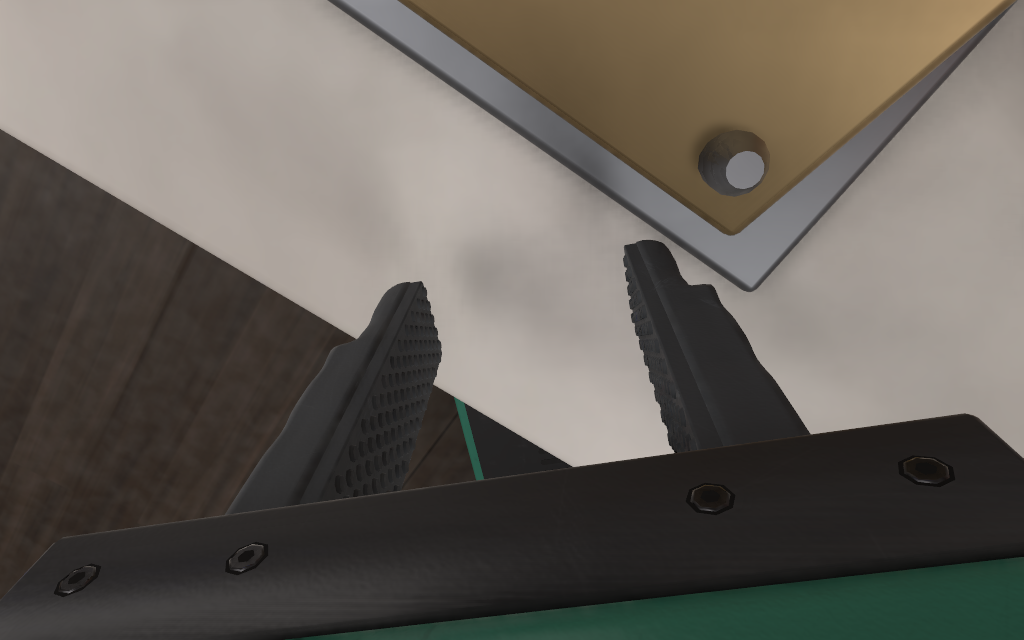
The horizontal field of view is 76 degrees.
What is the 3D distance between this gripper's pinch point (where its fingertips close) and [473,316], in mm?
48

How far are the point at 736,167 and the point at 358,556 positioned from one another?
0.144 metres

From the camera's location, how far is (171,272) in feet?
4.099

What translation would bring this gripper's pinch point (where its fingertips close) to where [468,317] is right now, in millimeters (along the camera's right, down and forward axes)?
(-20, 4, 44)

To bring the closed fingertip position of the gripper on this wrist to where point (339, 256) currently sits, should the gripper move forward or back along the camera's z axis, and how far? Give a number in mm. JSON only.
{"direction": "forward", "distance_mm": 37}

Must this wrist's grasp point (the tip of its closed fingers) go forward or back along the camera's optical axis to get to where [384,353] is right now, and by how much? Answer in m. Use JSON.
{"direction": "back", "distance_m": 0.043}

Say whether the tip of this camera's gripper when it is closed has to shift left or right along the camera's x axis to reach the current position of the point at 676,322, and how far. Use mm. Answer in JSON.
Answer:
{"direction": "right", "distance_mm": 27}

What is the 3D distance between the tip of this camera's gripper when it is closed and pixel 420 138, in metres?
0.065

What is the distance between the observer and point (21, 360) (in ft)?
4.407

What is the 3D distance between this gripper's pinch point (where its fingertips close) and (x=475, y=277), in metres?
0.043

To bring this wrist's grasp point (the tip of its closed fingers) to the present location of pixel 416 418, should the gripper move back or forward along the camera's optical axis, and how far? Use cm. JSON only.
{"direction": "back", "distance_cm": 3.0}

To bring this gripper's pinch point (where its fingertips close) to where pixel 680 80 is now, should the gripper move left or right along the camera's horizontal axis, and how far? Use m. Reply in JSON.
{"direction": "right", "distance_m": 0.040}

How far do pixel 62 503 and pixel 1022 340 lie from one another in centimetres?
179.5

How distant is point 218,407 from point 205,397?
33mm

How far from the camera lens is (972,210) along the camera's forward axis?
20.7 cm

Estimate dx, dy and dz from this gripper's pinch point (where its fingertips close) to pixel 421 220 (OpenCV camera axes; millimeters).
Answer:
(-35, -28, 31)

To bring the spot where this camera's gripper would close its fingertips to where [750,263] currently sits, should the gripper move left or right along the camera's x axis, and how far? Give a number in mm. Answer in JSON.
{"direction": "right", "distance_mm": 72}

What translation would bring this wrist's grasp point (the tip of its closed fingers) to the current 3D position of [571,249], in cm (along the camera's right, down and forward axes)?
(1.5, -1.8, 3.2)

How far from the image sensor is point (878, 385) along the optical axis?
9.21 inches

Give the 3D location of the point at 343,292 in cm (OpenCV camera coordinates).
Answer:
(-5.9, -1.0, 22.8)
